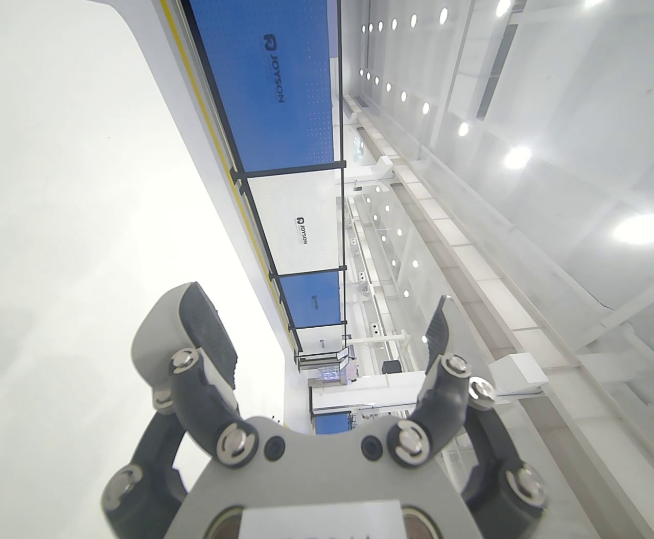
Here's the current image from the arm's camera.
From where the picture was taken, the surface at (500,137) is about 3.509 metres away.
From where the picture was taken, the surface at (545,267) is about 3.371 metres away.
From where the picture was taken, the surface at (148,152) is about 0.301 metres away.
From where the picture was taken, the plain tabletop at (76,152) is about 0.205 metres away.
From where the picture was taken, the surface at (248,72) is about 1.705 metres away.
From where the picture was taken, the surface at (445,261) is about 5.010 metres away.
